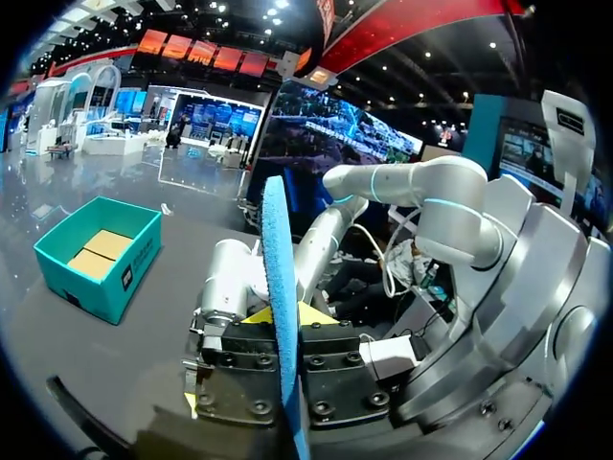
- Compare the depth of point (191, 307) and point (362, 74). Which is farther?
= point (362, 74)
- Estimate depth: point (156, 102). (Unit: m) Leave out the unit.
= 4.30
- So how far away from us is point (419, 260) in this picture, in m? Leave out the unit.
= 1.59
